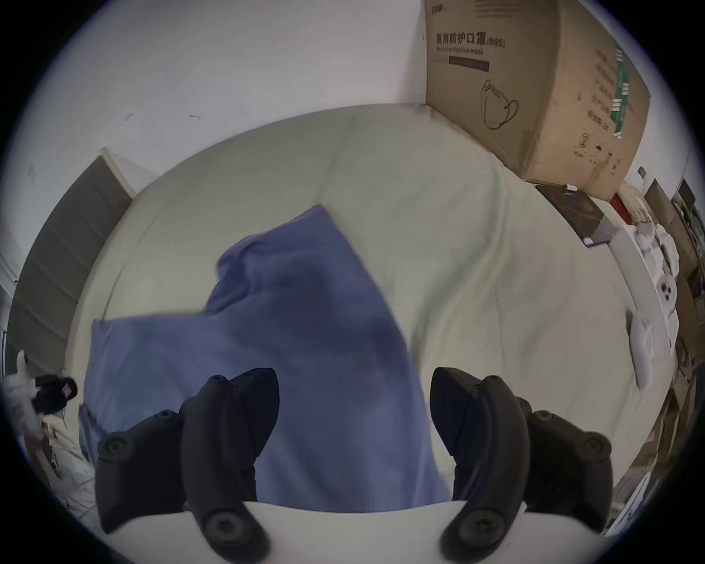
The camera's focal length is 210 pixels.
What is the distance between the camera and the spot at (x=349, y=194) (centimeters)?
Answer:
28 centimetres
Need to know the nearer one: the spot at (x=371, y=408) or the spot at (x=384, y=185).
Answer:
the spot at (x=371, y=408)
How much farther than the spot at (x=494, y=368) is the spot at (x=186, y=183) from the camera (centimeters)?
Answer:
29 centimetres
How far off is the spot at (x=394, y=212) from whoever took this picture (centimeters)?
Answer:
25 centimetres
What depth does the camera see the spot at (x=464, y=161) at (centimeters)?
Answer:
32 centimetres
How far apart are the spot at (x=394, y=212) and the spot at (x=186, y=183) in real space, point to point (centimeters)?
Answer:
61 centimetres
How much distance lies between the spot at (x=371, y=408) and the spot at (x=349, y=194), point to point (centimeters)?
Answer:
26 centimetres
